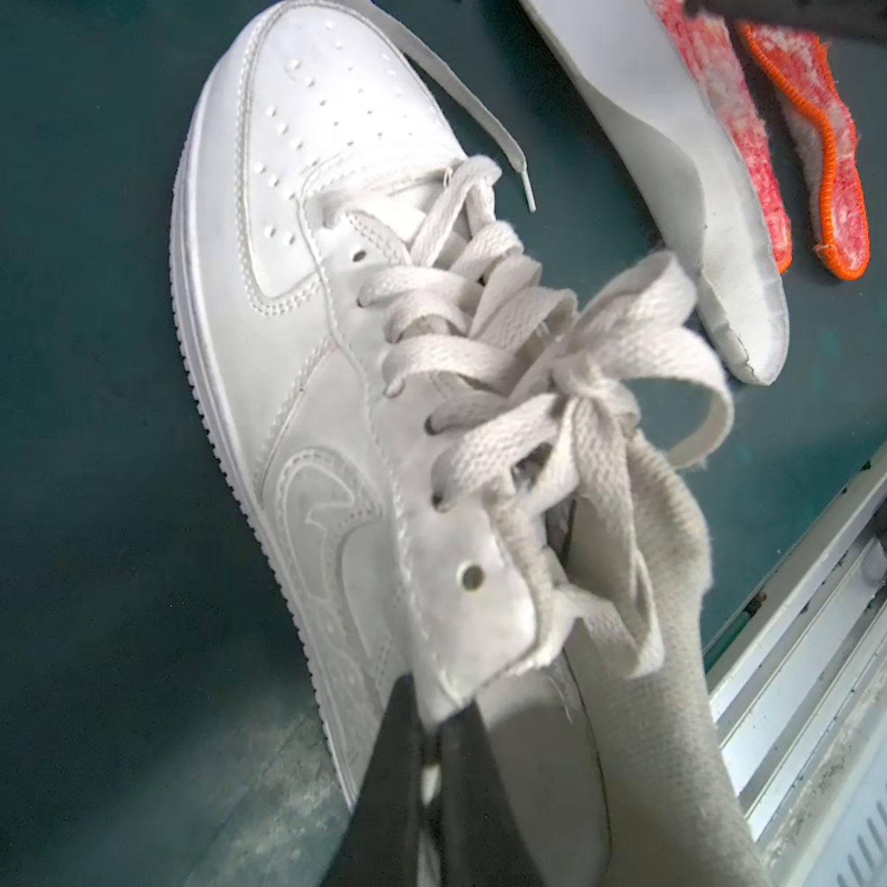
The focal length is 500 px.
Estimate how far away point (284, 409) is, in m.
0.13
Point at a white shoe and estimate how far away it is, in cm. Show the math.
Position in the image: (415, 398)
Endpoints: (247, 514), (703, 342)
Apparent size = sqrt((703 - 247)^2 + (514 - 342)^2) = 487 px
Actual size ≈ 11.7 cm
Depth = focal length * actual size / apparent size = 500 * 11.7 / 487 = 12.0 cm
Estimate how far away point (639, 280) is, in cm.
9.1
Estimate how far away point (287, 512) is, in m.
0.13
